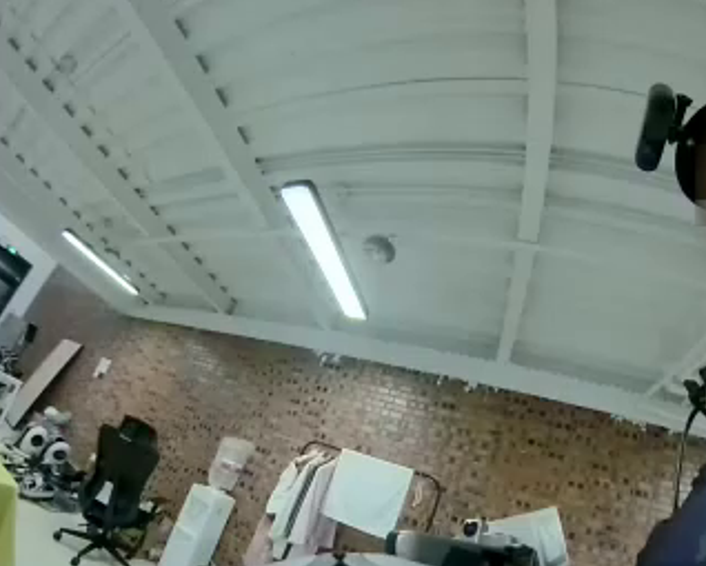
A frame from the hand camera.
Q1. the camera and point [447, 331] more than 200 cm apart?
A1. yes

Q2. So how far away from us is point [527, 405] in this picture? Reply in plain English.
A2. Approximately 235 cm.

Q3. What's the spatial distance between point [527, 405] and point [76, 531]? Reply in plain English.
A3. Looks like 363 cm.

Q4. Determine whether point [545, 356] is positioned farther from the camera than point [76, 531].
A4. yes

